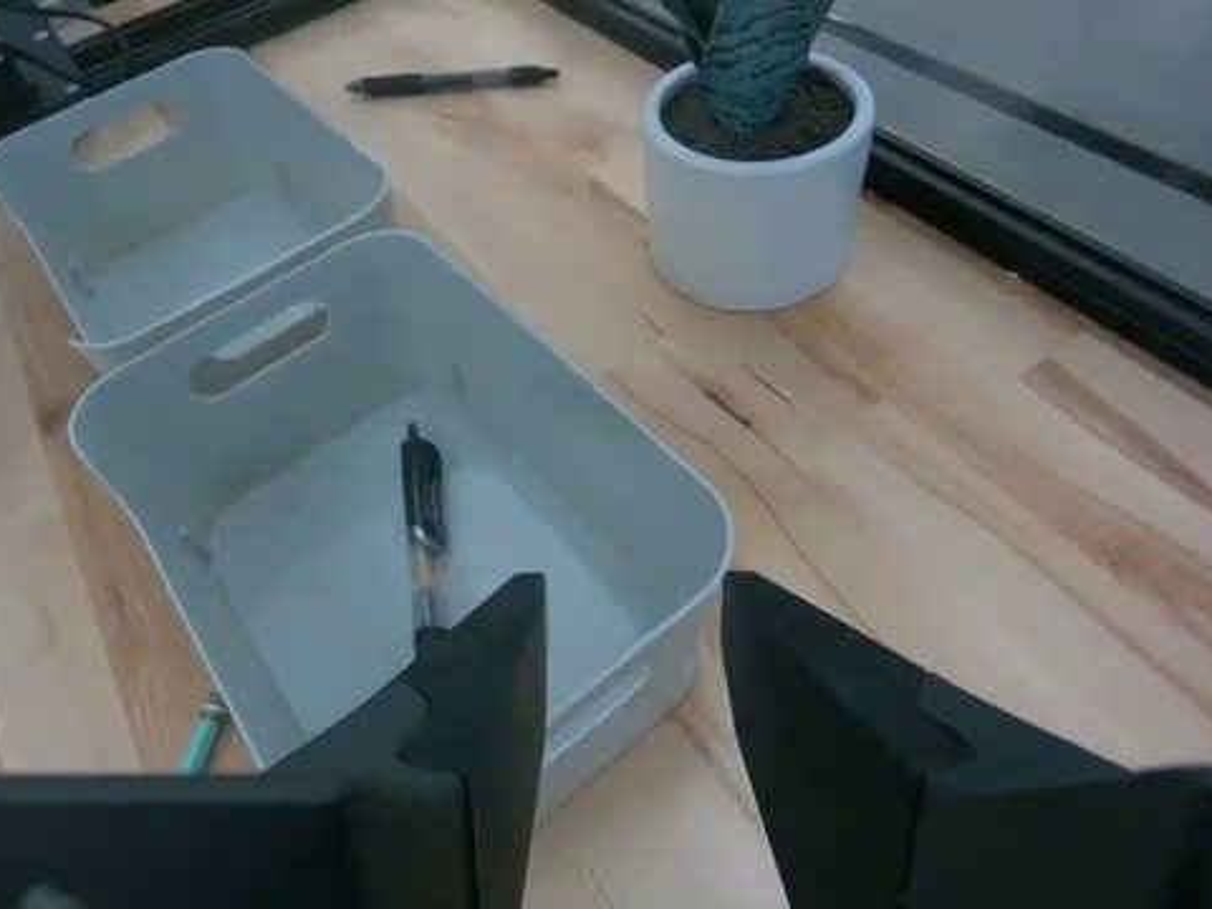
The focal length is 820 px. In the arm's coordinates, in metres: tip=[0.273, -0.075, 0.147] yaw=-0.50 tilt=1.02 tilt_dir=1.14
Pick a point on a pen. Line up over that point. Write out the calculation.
Pen: pixel (420, 455)
Where the gripper would land: (654, 865)
Error right in the picture: about -0.082 m
Error up in the picture: about 0.150 m
Picture right, in the arm's axes = (cos(yaw), sin(yaw)) = (cos(-0.50), sin(-0.50)) = (0.878, -0.479)
Picture up, in the arm's axes = (-sin(yaw), cos(yaw)) = (0.479, 0.878)
Move = error right * picture right + error up * picture up = -0.082 * (0.878, -0.479) + 0.150 * (0.479, 0.878) = (0.000, 0.171) m
New position = tip + move = (0.273, -0.075) + (0.000, 0.171) = (0.273, 0.096) m
Distance to move = sqrt(0.000^2 + 0.171^2) = 0.171 m
Lined up to begin with (within 0.02 m)? 0.171 >= 0.02, so no
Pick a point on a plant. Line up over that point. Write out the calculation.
Plant: pixel (741, 64)
Where the gripper would land: (654, 865)
Error right in the picture: about 0.051 m
Error up in the picture: about 0.247 m
Picture right, in the arm's axes = (cos(yaw), sin(yaw)) = (cos(-0.50), sin(-0.50)) = (0.878, -0.479)
Picture up, in the arm's axes = (-sin(yaw), cos(yaw)) = (0.479, 0.878)
Move = error right * picture right + error up * picture up = 0.051 * (0.878, -0.479) + 0.247 * (0.479, 0.878) = (0.163, 0.192) m
New position = tip + move = (0.273, -0.075) + (0.163, 0.192) = (0.436, 0.117) m
Distance to move = sqrt(0.163^2 + 0.192^2) = 0.252 m
Lined up to begin with (within 0.02 m)? 0.252 >= 0.02, so no
